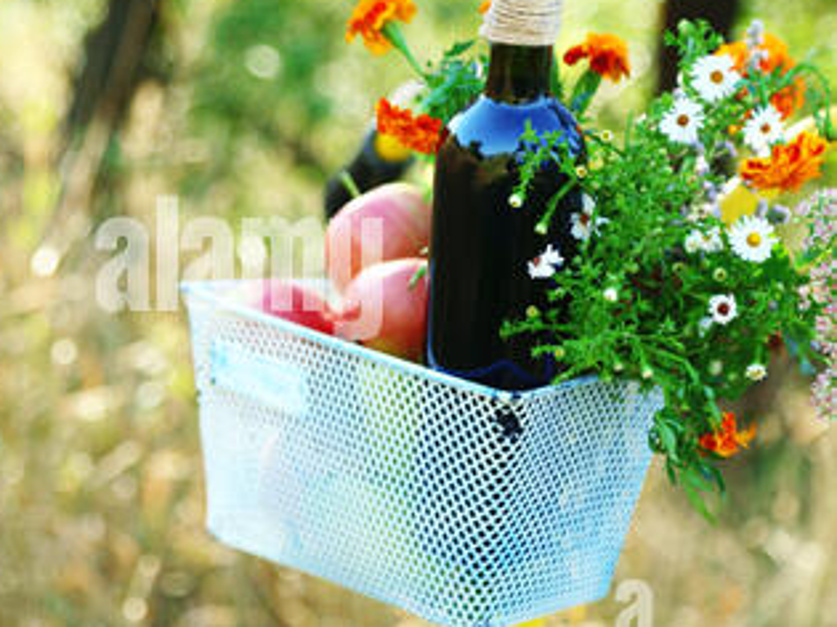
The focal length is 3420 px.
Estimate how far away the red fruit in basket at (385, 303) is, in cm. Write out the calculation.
Endpoints: (412, 258), (412, 361)
Physical size ≈ 5.1 cm
Size in pixels = 361 − 258 = 103 px
Depth = focal length × physical size / size in pixels = 3420 × 5.1 / 103 = 169.3 cm
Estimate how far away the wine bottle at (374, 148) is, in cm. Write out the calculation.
Endpoints: (423, 87), (325, 221)
Physical size ≈ 8.8 cm
Size in pixels = √((423 − 325)² + (221 − 87)²) = 166 px
Depth = focal length × physical size / size in pixels = 3420 × 8.8 / 166 = 181.3 cm
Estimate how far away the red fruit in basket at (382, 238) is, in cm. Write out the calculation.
Endpoints: (325, 254), (430, 208)
Physical size ≈ 5.8 cm
Size in pixels = √((430 − 325)² + (254 − 208)²) = 115 px
Depth = focal length × physical size / size in pixels = 3420 × 5.8 / 115 = 172.5 cm
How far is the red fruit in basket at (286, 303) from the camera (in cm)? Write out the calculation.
Endpoints: (249, 295), (334, 325)
Physical size ≈ 4.6 cm
Size in pixels = √((334 − 249)² + (325 − 295)²) = 90 px
Depth = focal length × physical size / size in pixels = 3420 × 4.6 / 90 = 174.8 cm
